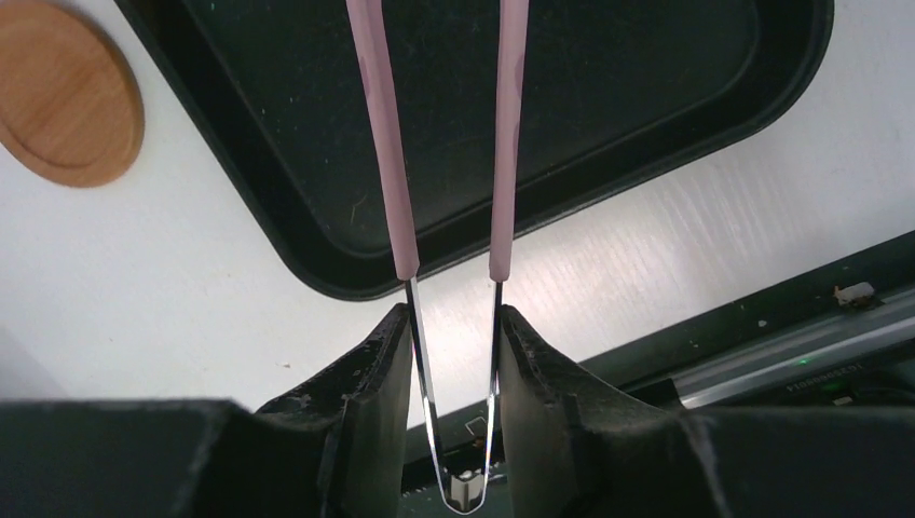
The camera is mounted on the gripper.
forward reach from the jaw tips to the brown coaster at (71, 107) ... 12.4cm
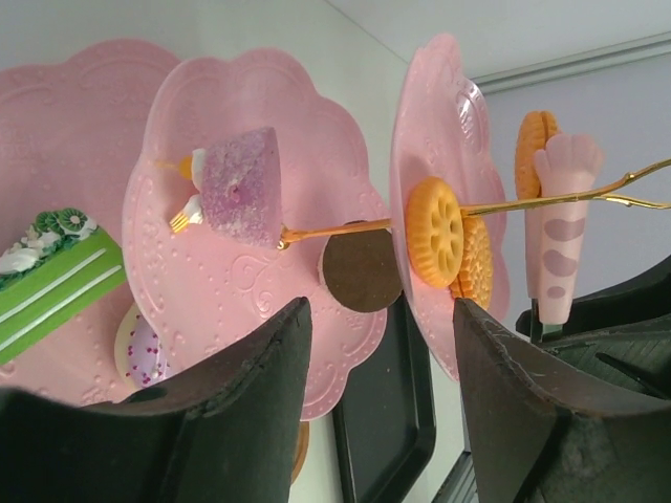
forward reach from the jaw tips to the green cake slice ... 3.5cm
